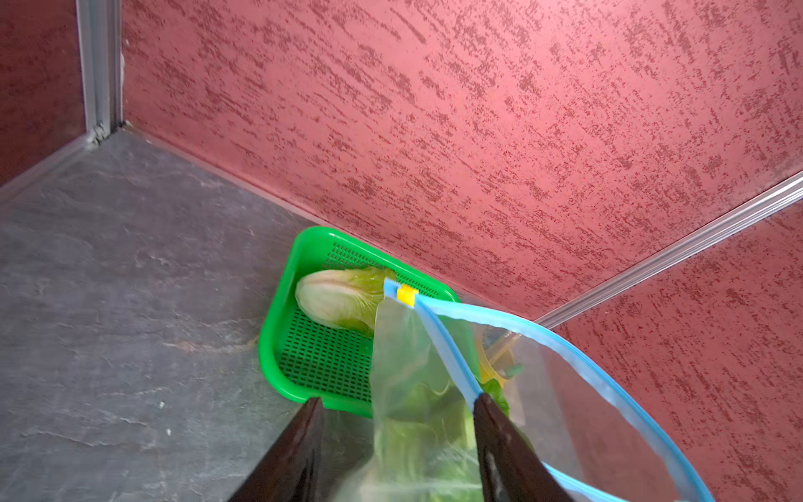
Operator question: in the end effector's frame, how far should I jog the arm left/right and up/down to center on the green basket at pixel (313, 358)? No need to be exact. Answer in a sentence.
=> It's 13 cm left and 26 cm down.
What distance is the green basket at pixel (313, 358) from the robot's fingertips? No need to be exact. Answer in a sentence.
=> The gap is 39 cm.
